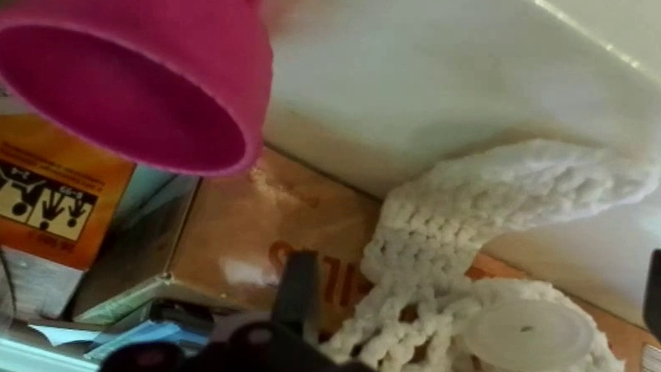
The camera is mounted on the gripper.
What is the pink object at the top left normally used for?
Holding drinks
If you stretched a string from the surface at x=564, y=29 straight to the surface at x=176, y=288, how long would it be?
13.6 cm
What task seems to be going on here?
The gripper seems to be reaching in among a cluttered group of items, though the exact goal isn't clear.
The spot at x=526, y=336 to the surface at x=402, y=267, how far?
4.7 cm
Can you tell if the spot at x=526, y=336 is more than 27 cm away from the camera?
no
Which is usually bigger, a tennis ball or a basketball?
A basketball
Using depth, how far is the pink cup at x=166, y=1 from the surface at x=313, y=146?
9.3 cm
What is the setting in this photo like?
It is a cluttered spot with boxes and other items beside a smooth, pale surface.
